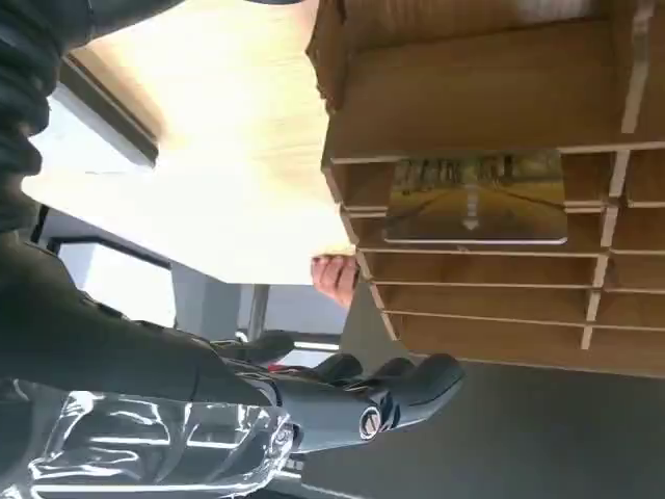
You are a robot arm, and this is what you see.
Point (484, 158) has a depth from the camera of 152 mm.
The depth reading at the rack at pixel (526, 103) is 152 mm.
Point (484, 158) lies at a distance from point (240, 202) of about 332 mm.
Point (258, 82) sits 264 mm from the camera.
